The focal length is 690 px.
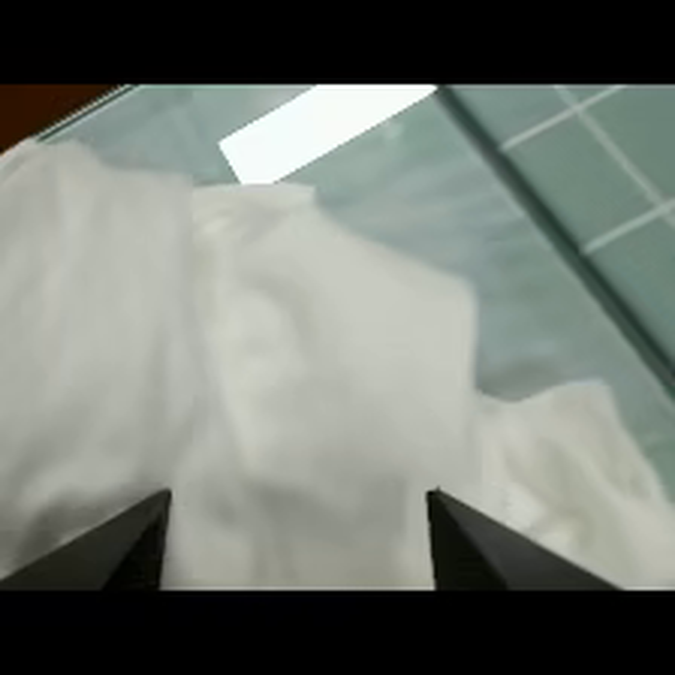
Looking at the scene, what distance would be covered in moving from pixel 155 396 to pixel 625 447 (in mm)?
169

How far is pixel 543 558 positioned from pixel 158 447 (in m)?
0.152

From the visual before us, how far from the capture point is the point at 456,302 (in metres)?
0.258

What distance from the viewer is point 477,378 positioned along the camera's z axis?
0.836ft

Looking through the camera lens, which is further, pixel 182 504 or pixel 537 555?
pixel 182 504

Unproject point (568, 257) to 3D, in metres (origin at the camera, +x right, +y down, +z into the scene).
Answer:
(0.104, -0.044, 0.261)

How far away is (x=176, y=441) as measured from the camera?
0.257 meters

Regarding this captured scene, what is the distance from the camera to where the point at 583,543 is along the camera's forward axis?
22.7 cm

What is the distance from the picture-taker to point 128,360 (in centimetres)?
26.8

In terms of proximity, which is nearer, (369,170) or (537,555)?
(537,555)

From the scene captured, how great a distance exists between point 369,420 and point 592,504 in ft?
0.261

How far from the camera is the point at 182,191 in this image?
0.941ft

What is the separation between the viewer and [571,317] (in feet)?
0.835

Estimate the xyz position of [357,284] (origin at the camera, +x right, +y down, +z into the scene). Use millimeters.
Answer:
(25, -35, 265)

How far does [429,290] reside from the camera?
261 millimetres

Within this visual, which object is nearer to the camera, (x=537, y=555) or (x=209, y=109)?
(x=537, y=555)

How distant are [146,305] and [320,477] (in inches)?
3.81

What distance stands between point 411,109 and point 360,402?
12.6 centimetres

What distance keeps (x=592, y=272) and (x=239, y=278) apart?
0.133 meters

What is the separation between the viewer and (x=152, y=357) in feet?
0.875

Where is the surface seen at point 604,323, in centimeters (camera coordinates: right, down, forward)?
(11.3, -1.9, 25.2)
